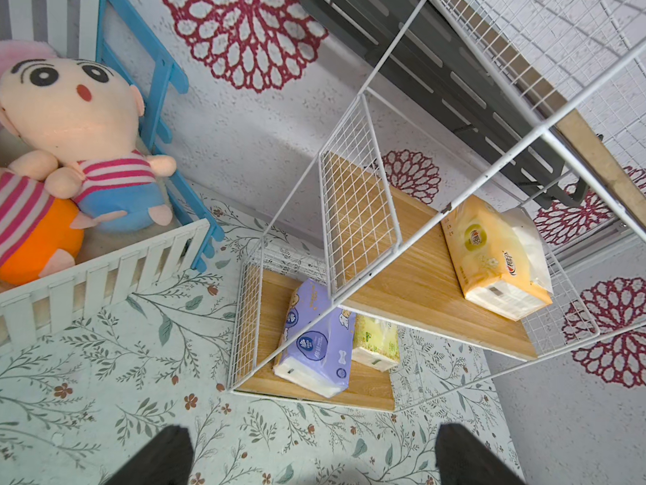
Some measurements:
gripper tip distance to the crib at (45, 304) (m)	0.321
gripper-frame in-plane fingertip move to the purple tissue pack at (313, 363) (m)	0.011 left and 0.210 down
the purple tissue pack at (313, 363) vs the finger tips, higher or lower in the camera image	higher
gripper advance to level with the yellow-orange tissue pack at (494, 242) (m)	0.256
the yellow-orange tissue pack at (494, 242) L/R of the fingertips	right
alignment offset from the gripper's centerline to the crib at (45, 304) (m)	0.257 left and 0.071 down
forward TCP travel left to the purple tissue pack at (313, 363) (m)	0.254
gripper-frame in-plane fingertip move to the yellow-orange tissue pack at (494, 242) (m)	0.194 right and 0.046 down
